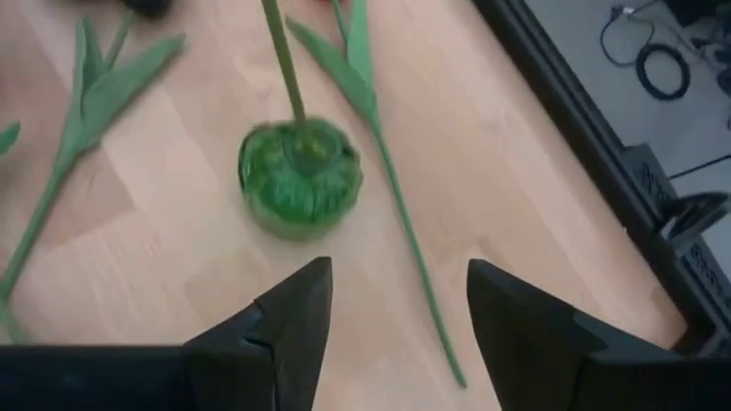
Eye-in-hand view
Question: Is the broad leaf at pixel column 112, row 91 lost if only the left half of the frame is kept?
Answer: No.

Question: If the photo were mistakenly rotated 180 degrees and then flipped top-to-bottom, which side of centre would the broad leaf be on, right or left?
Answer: Right.

